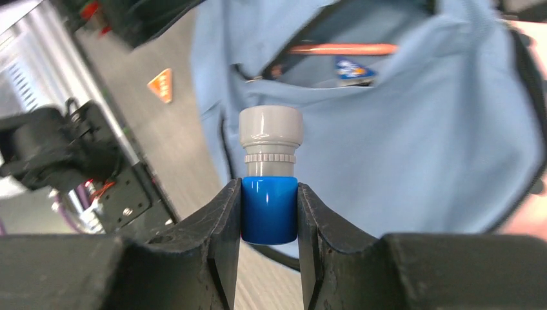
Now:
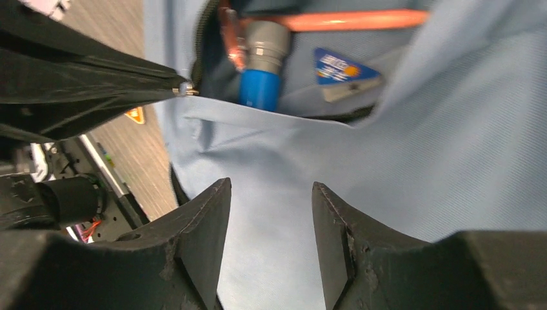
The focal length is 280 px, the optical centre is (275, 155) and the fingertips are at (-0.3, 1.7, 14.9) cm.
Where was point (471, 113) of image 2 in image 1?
[425, 97]
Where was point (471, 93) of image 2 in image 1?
[424, 86]
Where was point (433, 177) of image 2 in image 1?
[405, 134]
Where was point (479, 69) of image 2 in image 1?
[429, 73]
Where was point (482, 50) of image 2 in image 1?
[431, 62]
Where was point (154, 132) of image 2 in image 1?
[180, 111]
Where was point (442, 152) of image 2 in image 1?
[409, 119]
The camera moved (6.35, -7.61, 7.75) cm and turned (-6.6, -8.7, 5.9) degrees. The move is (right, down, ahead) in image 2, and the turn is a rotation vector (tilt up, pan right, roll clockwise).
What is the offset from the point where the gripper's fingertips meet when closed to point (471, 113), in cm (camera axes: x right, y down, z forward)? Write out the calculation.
Same point in image 1: (425, 97)
Lens distortion: small
With the camera's turn undone = (425, 97) rotated by (6.6, 8.7, -5.9) degrees = (482, 35)
Parallax in y = 35 − 113 = -78 px
Pixels from centre = 35 − 155 = -120 px
Depth = (focal length × move down − pixels from centre × move ahead) ÷ parallax = (280 × (-7.61) − (-120) × 7.75) ÷ (-78) = (-2130.8 − (-930)) ÷ (-78) = -1200.8 ÷ (-78) = 15.4 cm
Right of the camera = (x − centre x) × depth ÷ focal length = (471 − 275) × 15.4 ÷ 280 = 10.8 cm
Down from the camera = (y − centre y) × depth ÷ focal length = (113 − 155) × 15.4 ÷ 280 = -2.3 cm
Offset = (right, down, depth) − fingertips = (10.8, -2.3, 15.4) − (-0.3, 1.7, 14.9) = (11.1, -4.0, 0.5) cm
Between the fingers? no
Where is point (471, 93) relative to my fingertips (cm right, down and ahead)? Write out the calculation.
Same point in image 1: (424, 86)
Lens distortion: small
With the camera's turn undone = (424, 86) rotated by (6.6, 8.7, -5.9) degrees = (481, 22)
Parallax in y = 22 − 93 = -71 px
Pixels from centre = 22 − 155 = -133 px
Depth = (focal length × move down − pixels from centre × move ahead) ÷ parallax = (280 × (-7.61) − (-133) × 7.75) ÷ (-71) = (-2130.8 − (-1030.75)) ÷ (-71) = -1100.05 ÷ (-71) = 15.5 cm
Right of the camera ≈ 11.0 cm
Down from the camera ≈ -3.5 cm
Offset = (right, down, depth) − fingertips = (11.0, -3.5, 15.5) − (-0.3, 1.7, 14.9) = (11.3, -5.2, 0.6) cm
Between the fingers? no
